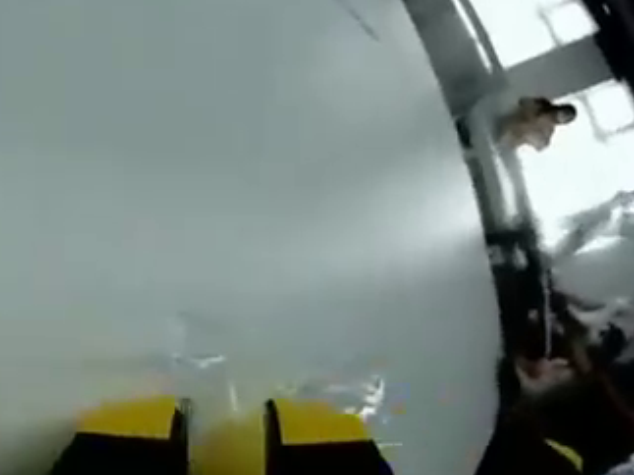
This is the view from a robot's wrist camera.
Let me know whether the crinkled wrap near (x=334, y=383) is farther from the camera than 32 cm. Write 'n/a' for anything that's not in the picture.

No.

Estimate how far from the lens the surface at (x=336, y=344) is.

22.4 cm.

